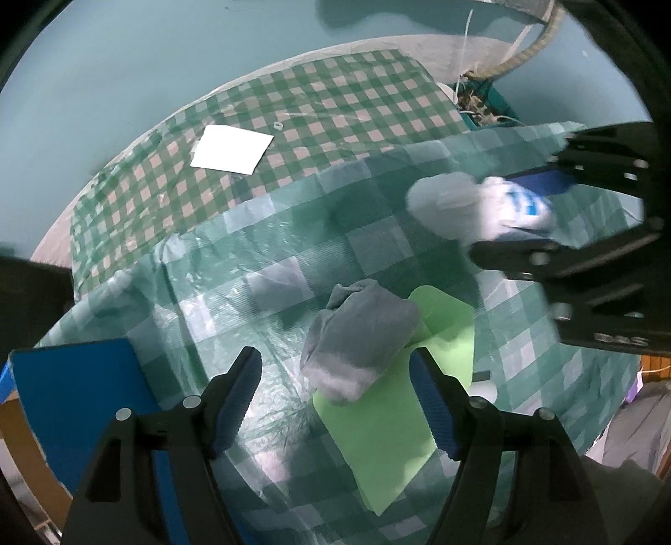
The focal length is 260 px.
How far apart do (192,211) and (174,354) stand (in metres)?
0.470

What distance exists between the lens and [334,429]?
150mm

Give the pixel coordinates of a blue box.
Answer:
(76, 394)

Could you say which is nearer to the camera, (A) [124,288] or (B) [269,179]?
(A) [124,288]

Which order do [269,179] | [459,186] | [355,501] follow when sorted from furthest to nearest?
[269,179]
[355,501]
[459,186]

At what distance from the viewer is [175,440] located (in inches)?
2.07

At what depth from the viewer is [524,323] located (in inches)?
6.29

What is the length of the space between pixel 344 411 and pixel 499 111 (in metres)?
1.409

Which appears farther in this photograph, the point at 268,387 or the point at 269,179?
the point at 269,179

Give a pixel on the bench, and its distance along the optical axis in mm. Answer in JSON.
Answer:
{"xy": [235, 268], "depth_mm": 158}

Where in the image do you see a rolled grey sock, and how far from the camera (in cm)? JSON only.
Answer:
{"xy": [361, 336], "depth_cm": 12.0}

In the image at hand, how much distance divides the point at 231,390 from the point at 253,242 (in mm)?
103

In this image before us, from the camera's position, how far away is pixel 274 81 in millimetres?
498

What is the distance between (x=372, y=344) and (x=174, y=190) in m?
0.623

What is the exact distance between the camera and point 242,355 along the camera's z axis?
0.335ft

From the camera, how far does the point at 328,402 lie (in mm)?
151

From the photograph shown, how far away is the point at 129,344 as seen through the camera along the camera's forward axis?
0.485 feet

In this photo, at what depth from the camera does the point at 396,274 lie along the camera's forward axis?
161 millimetres

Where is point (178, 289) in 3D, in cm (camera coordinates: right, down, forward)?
(-10.8, 0.5, 15.5)

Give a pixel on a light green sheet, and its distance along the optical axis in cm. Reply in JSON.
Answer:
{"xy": [390, 440], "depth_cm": 14.7}

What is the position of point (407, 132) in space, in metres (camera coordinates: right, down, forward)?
(0.178, -0.363, 0.528)

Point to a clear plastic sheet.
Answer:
[378,218]
